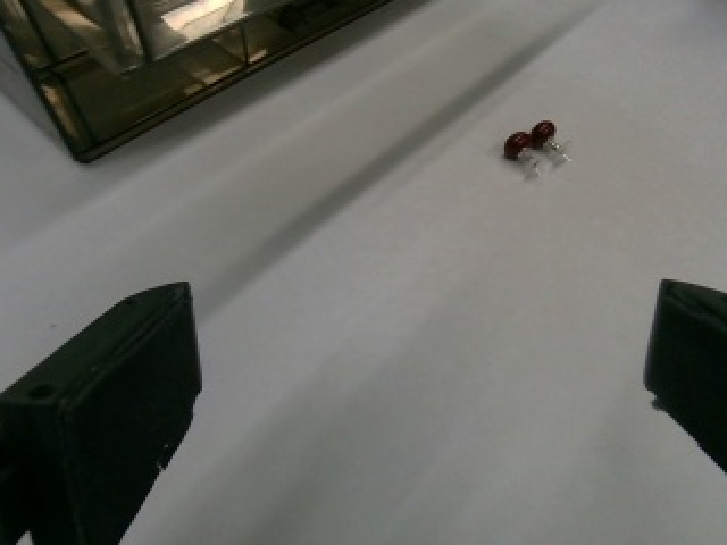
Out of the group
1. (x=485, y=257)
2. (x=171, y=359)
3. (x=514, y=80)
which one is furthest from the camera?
(x=514, y=80)

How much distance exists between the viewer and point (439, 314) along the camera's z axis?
0.160 m

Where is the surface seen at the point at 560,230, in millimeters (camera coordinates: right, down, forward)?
(73, -16, 183)

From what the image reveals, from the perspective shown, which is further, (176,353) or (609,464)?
(609,464)

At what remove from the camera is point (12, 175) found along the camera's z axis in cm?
18.3

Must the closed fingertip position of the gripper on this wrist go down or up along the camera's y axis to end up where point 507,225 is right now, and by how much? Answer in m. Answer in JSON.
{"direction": "up", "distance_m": 0.025}

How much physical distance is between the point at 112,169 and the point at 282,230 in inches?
2.83

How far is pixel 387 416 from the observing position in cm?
14.0

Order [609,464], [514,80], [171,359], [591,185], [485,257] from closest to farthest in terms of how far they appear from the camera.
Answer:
[171,359] < [609,464] < [485,257] < [591,185] < [514,80]

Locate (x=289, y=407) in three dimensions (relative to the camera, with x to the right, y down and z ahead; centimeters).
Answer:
(-2.1, 3.8, 14.1)

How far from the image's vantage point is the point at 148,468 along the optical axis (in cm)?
7.2

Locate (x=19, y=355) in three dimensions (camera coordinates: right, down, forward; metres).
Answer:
(-0.101, 0.024, 0.145)

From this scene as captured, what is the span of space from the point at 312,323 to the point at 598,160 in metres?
0.141

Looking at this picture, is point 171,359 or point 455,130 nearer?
point 171,359

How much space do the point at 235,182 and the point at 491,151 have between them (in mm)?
105

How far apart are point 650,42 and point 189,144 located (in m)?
0.243

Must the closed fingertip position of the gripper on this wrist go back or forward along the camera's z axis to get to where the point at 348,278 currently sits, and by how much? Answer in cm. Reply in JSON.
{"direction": "forward", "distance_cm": 5.3}

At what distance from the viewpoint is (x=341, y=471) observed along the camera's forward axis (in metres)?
0.132

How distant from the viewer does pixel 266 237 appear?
0.174 metres

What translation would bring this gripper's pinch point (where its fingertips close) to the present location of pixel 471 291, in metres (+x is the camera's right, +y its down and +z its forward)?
(0.025, -0.001, 0.052)

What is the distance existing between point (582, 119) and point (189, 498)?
0.701 ft

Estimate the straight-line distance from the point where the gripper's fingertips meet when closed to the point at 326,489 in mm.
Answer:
56

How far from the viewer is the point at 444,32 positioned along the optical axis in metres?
0.254

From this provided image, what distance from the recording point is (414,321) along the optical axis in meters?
0.158

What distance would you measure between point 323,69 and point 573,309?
0.155m

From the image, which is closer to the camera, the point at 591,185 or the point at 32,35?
the point at 32,35

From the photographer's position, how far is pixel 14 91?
0.183 metres
